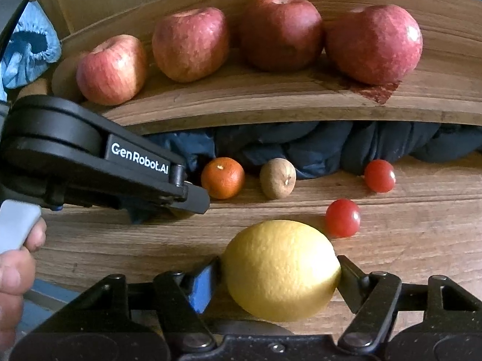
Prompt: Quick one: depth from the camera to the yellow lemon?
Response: 10.9 centimetres

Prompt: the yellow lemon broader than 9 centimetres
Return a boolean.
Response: false

